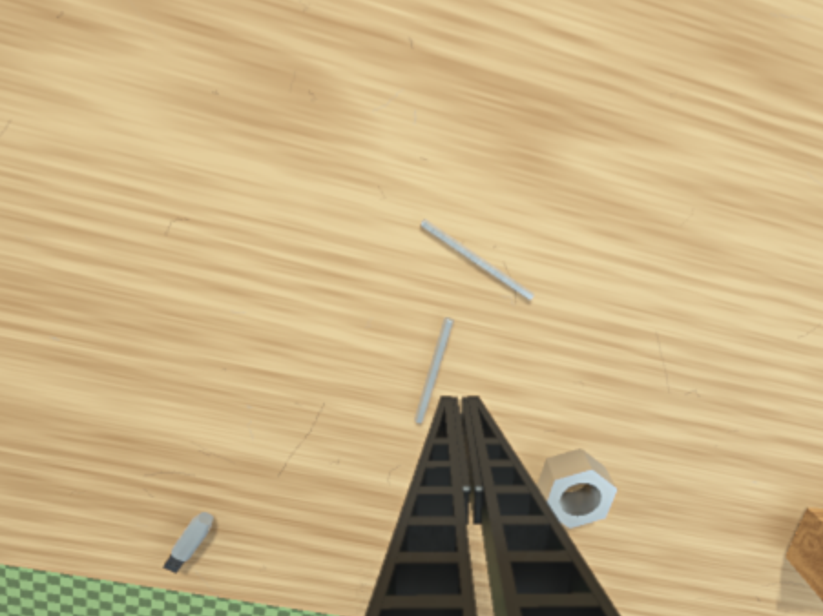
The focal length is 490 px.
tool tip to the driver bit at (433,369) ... 9.6 centimetres.
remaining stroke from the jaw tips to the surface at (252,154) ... 9.2 centimetres.
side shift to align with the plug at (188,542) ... 13.0 centimetres left.
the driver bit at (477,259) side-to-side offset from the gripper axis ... 1.4 centimetres right.
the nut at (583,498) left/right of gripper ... Right.
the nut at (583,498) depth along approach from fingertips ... 8.9 centimetres.
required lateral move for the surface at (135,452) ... Left.
